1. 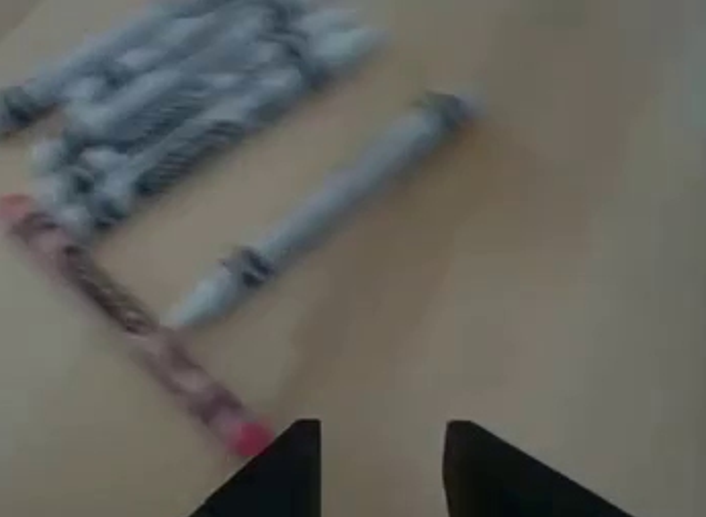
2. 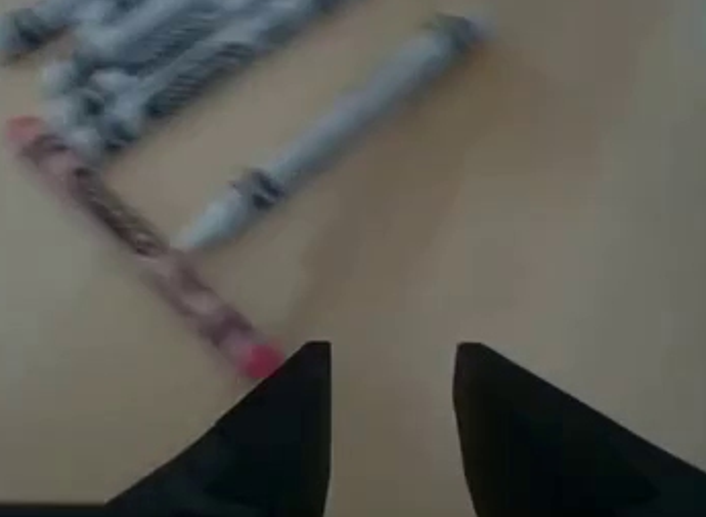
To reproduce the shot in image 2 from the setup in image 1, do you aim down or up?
down

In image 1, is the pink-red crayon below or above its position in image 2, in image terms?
below

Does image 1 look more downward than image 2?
no

